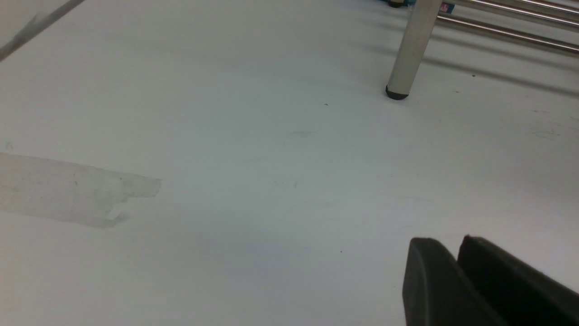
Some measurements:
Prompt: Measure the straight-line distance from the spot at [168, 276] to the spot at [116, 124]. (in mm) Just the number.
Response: 137

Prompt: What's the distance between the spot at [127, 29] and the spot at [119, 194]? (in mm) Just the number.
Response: 218

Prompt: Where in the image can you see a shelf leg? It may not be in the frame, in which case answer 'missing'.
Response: [409, 50]

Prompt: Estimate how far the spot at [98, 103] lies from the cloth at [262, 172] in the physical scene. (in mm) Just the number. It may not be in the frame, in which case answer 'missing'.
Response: missing

